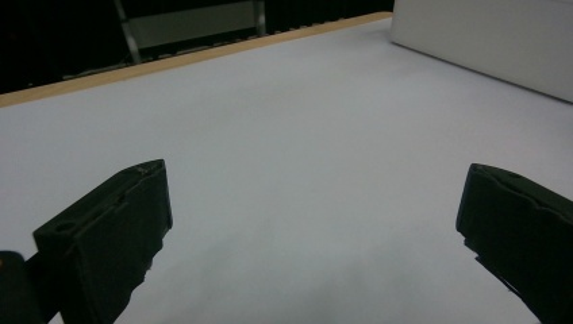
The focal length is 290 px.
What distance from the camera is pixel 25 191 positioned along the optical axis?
0.698 ft

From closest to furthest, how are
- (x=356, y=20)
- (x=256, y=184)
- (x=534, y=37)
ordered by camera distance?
(x=256, y=184)
(x=534, y=37)
(x=356, y=20)

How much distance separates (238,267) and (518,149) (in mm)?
255

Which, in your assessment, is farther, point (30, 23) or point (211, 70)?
point (30, 23)

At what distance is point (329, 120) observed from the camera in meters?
0.286

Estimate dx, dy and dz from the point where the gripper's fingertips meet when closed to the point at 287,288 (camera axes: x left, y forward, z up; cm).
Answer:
(1.0, 4.6, -6.2)

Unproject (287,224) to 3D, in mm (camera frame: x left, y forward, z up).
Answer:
(-1, 191, -41)

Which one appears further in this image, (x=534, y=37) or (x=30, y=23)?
(x=30, y=23)

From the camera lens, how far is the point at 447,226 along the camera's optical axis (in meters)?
0.190

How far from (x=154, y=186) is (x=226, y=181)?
5.52 inches

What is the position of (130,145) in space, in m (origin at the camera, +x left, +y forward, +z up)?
(0.136, 0.256, 0.015)

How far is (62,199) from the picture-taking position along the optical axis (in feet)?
0.680

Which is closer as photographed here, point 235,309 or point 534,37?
point 235,309

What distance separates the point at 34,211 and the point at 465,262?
0.279m

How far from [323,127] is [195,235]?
6.04 inches

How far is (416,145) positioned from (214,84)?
9.19 inches

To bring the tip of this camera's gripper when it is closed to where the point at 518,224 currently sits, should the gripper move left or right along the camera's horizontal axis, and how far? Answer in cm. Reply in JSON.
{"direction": "right", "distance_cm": 4.5}

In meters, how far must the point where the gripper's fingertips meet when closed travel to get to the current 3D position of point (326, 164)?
0.126

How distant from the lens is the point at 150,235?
0.079 metres

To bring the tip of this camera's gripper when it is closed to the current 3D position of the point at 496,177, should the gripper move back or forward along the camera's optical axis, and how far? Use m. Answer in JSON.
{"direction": "back", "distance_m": 0.036}

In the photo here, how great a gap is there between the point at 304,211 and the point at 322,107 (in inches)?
5.56

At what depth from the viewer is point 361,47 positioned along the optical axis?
44.0 centimetres

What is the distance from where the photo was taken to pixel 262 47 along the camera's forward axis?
0.439 m

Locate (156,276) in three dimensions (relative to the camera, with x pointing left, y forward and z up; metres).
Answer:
(0.073, 0.163, -0.064)

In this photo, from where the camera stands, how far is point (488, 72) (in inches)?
14.02

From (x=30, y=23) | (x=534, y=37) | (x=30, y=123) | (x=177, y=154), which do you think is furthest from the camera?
(x=30, y=23)

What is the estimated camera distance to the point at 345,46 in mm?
446
